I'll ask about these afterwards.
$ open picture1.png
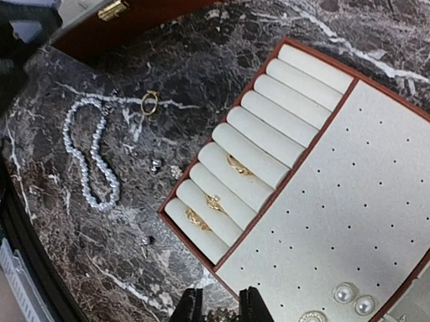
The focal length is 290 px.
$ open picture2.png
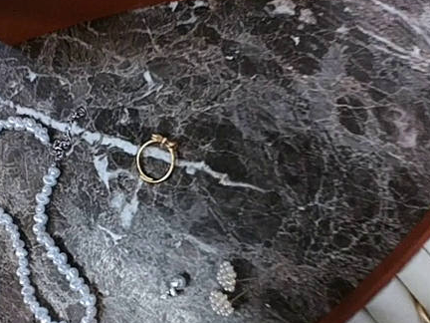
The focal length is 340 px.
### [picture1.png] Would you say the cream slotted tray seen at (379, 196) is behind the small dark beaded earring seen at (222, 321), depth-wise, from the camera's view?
yes

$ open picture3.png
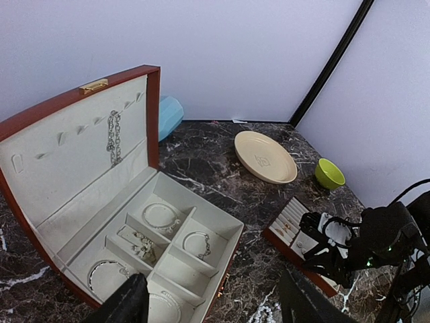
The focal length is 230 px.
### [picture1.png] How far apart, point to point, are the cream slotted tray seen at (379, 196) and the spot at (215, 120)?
It's about 0.133 metres.

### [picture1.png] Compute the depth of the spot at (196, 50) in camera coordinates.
About 0.251 metres.

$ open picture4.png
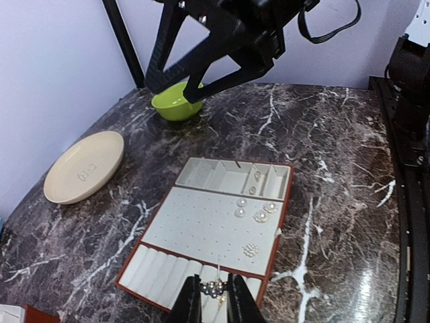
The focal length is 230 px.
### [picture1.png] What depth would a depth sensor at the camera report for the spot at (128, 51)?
Roughly 0.301 metres from the viewpoint.

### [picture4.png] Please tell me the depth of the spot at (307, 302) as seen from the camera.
I'd estimate 0.181 metres.

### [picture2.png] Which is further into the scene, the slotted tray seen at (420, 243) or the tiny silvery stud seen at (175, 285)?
It would be the tiny silvery stud.

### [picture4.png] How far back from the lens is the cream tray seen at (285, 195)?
Roughly 0.254 metres from the viewpoint.

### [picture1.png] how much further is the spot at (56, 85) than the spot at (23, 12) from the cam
by 0.246 metres

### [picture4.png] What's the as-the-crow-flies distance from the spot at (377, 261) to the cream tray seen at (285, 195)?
Just about 0.133 metres.

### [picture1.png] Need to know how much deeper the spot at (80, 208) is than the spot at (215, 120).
It's 0.062 metres deeper.

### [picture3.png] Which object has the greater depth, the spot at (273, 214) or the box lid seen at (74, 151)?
The farther one is the spot at (273, 214).

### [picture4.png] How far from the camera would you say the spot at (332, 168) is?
Close to 0.291 metres.

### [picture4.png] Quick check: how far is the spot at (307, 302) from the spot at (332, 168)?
The distance is about 0.184 metres.

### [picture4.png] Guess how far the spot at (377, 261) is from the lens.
It's roughly 0.184 metres from the lens.

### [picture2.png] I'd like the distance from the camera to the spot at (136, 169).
Its depth is about 0.172 metres.

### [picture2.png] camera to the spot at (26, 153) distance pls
It's 0.196 metres away.

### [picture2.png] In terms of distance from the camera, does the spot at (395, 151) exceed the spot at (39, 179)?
no

